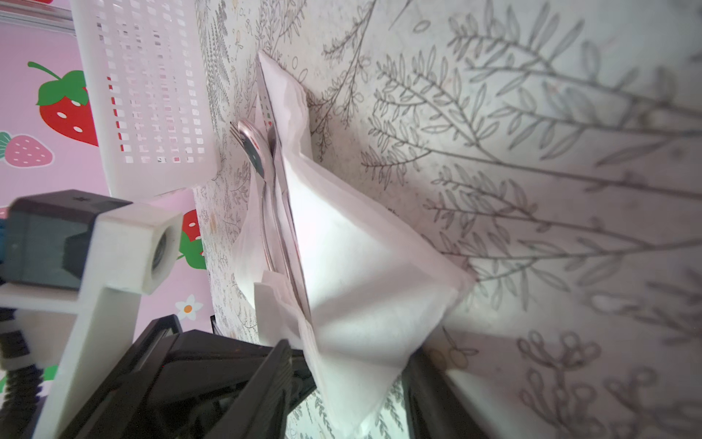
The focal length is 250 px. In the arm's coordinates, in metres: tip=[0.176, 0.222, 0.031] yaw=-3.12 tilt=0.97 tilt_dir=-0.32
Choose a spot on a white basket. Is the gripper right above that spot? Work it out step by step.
White basket: at (137, 37)
Spot straight below the gripper: (359, 346)
Offset right in the image ≈ -0.281 m
Offset up in the image ≈ 0.186 m
Image right, in the arm's axes = (cos(yaw), sin(yaw)) = (cos(-3.12), sin(-3.12)) = (-1.000, -0.022)
Image up, in the arm's axes = (-sin(yaw), cos(yaw)) = (0.022, -1.000)
Move = offset right × image right + offset up × image up = -0.281 × (-1.000, -0.022) + 0.186 × (0.022, -1.000) = (0.285, -0.180) m
Target = tip + move = (0.176, 0.222) + (0.285, -0.180) = (0.461, 0.042) m
Distance to move = √(0.285² + (-0.180)²) = 0.337 m
Lined up (within 0.02 m)? 0.337 ≥ 0.02, so no
